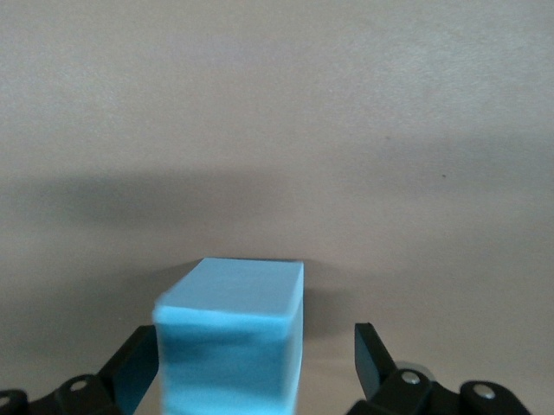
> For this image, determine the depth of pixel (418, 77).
17.3 cm
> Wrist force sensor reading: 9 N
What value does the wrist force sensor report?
The wrist force sensor reports a value of 9 N.
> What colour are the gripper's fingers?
Black.
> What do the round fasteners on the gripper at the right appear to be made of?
They appear to be made of metal.
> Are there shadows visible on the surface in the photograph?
Yes, there are.
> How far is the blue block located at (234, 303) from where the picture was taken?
13.6 cm
